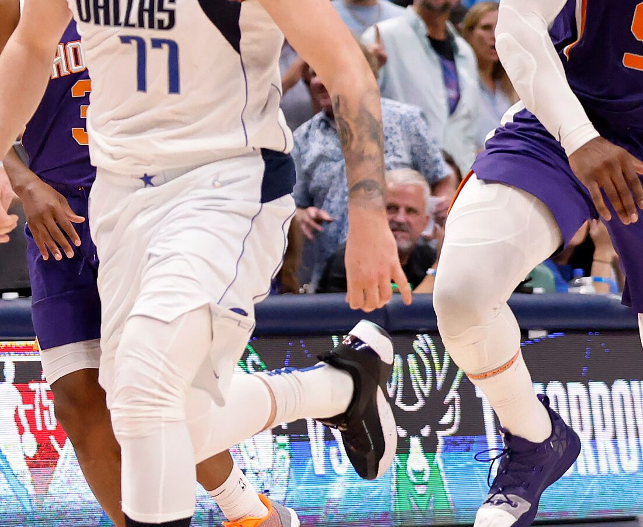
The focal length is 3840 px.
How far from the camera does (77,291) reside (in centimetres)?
1174

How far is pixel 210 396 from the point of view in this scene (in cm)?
982

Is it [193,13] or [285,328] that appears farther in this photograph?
[285,328]

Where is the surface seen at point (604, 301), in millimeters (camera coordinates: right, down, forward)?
(1368, 183, 18604)

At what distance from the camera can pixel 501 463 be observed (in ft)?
38.4

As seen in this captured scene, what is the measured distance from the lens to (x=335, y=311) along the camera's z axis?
17.5 metres

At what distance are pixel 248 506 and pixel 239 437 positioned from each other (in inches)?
39.9

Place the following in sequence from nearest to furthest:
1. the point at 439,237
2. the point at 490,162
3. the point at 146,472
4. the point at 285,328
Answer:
the point at 146,472, the point at 490,162, the point at 285,328, the point at 439,237

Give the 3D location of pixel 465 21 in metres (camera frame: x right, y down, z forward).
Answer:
(0.89, -1.50, 23.87)

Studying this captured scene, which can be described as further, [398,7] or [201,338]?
[398,7]

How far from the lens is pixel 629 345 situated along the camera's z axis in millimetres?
18845

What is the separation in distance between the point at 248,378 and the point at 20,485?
202 inches

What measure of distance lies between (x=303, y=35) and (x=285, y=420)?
2476 mm

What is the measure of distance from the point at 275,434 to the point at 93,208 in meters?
7.20

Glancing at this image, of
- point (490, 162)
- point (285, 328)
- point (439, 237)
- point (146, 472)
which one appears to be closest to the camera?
point (146, 472)

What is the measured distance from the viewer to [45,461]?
649 inches

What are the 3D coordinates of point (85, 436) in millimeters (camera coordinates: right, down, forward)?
(-737, 540, 11979)

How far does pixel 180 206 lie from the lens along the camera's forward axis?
9579 mm

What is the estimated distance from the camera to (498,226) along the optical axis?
11.0m

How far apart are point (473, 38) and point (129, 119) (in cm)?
1396

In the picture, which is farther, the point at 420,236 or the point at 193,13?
the point at 420,236

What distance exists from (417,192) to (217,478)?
7364 mm

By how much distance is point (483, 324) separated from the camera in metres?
11.0
